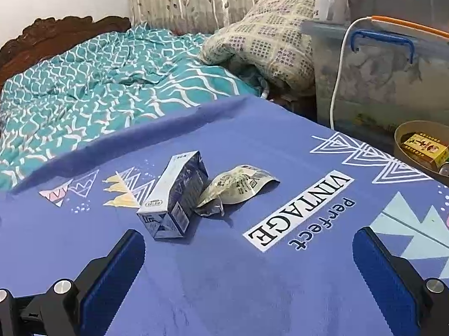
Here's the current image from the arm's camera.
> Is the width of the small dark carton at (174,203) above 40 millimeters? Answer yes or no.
yes
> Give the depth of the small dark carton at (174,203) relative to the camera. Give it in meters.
0.278
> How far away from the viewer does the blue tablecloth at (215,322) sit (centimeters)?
19.8
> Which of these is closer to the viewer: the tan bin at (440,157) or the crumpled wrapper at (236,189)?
crumpled wrapper
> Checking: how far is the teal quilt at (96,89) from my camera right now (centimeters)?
103.4
